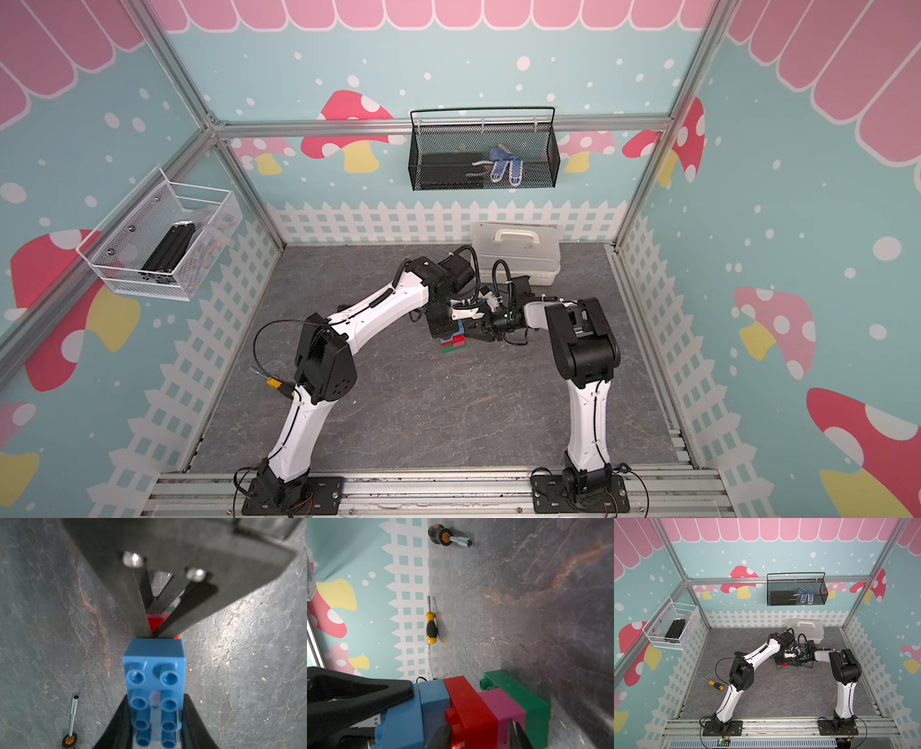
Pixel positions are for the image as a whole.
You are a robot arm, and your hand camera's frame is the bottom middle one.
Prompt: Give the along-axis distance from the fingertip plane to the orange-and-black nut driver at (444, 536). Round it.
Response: 26 centimeters

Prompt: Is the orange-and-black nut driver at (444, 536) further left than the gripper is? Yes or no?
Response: Yes

